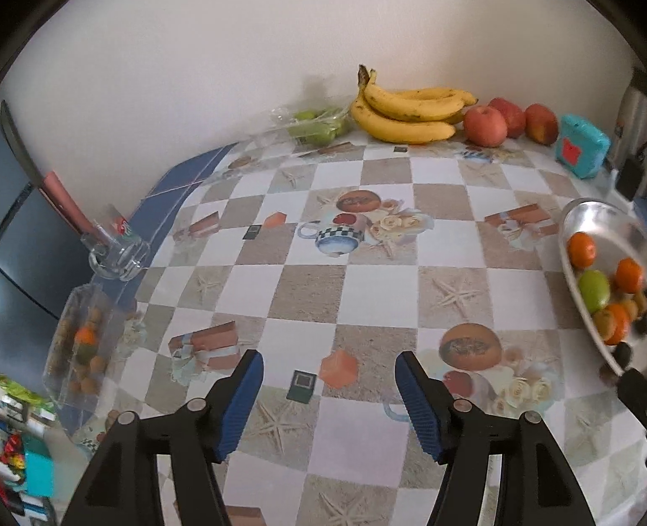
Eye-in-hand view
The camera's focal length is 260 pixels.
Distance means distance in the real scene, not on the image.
the spot at (427, 397) to the spot at (278, 203) dist - 12.1in
distance camera to the spot at (272, 351) - 8.2in
deeper object, the spot at (278, 203) vs the spot at (260, 93) - The spot at (260, 93)
the spot at (366, 125) camera range - 14.5in
real distance the spot at (272, 351) to the spot at (366, 125) - 14.0in
the spot at (152, 285) distance to camera - 12.4in
the spot at (315, 269) vs the spot at (427, 397) farther - The spot at (315, 269)
direct distance the spot at (260, 93)–the spot at (152, 285) - 17.5in
